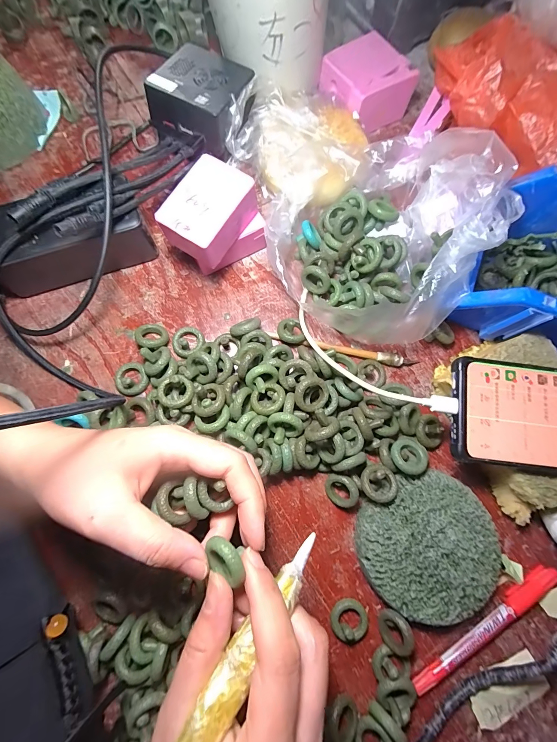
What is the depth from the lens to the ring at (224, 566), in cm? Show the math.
Edge pixels: (205, 544), (245, 578)
Physical size parallel to the image plane: about 2.7 cm
Size in pixels = sqrt((245 - 205)^2 + (578 - 544)^2) = 52 px
Focal length: about 310 px
Distance = focal length * physical size / size in pixels = 310 * 2.7 / 52 = 16.1 cm
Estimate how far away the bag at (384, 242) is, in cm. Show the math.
Edge pixels: (265, 210), (524, 210)
Physical size parallel to the image plane: about 20.9 cm
Size in pixels = 524 - 265 = 259 px
Distance = focal length * physical size / size in pixels = 310 * 20.9 / 259 = 25.0 cm
